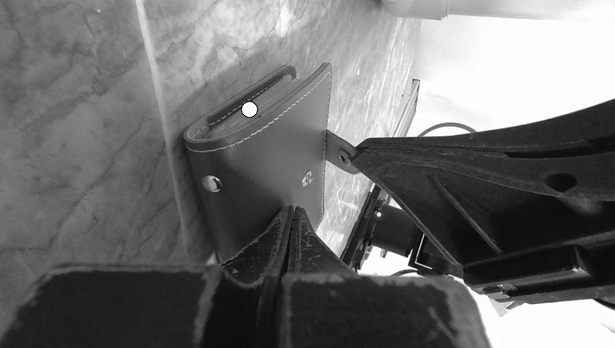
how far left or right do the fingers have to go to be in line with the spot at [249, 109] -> Laterally, the spot at [249, 109] lies away from the gripper tips by 0.015 meters left.
